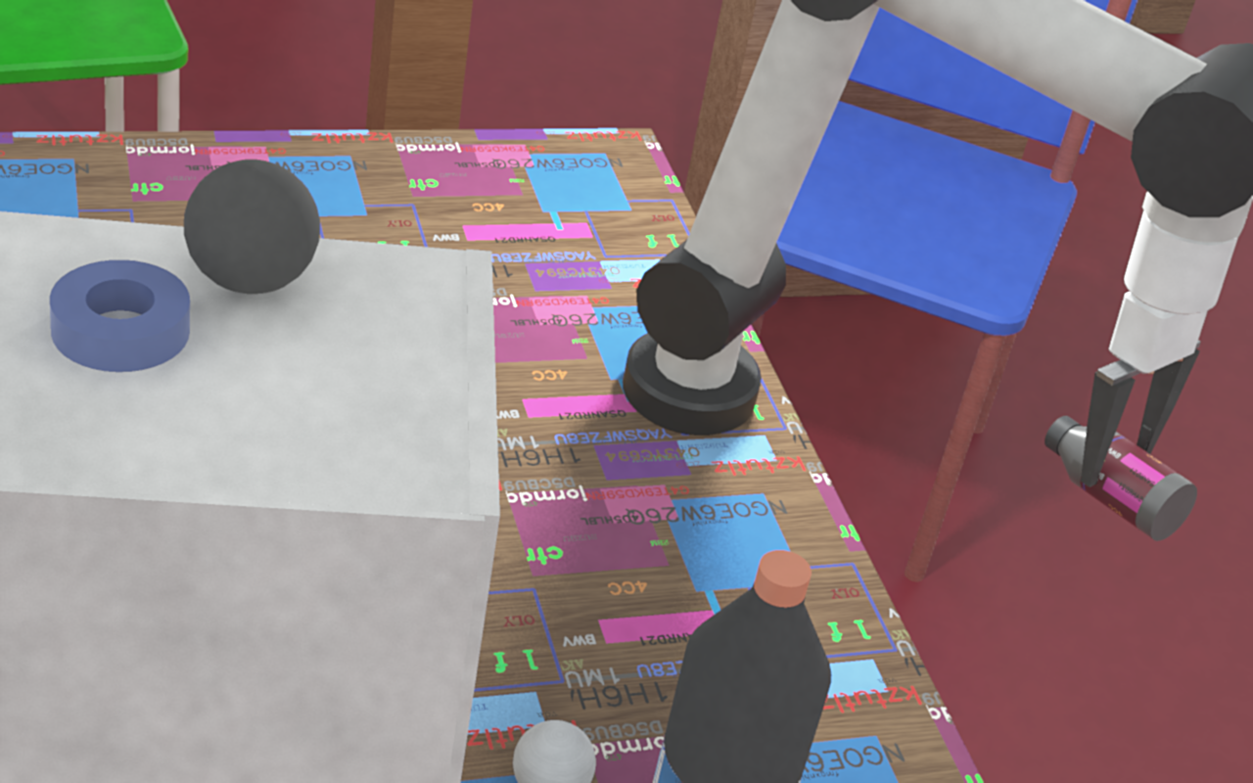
(1) What's the distance to the bottle at (1128,481) from the camera position? Answer in cm. Round it. Return JSON.
Solution: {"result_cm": 145}
(2) Which is farther out, the ball at (252,226) or point (639,377)? Return JSON.
Solution: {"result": "point (639,377)"}
(3) Point (57,380) closer than point (844,741)? Return JSON.
Solution: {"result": true}
(4) what is distance of point (1041,496) to the camera
Answer in cm. Round it. Return JSON.
Solution: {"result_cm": 284}
(5) Does the camera see point (1190,229) from a shorter distance than point (67,641)? Return JSON.
Solution: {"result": false}
(6) In this picture, how far from the camera is point (189,0)? Answer in cm. Round it. Return JSON.
Solution: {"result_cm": 365}
